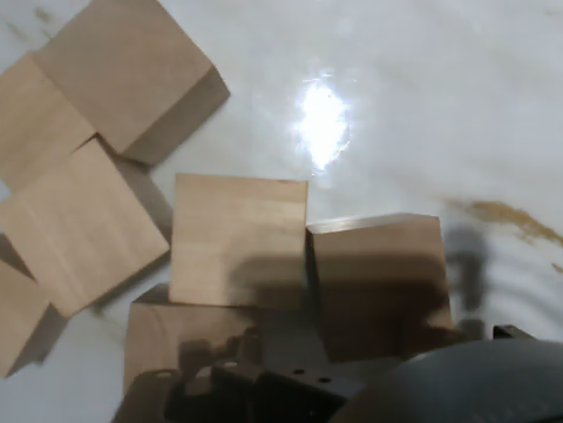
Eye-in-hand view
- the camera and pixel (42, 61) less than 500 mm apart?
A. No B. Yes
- B. Yes
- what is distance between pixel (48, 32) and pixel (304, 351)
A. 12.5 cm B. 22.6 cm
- B. 22.6 cm
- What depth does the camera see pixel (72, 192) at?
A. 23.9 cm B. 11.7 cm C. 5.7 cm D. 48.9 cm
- A. 23.9 cm
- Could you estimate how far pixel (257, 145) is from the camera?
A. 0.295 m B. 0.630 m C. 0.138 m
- A. 0.295 m
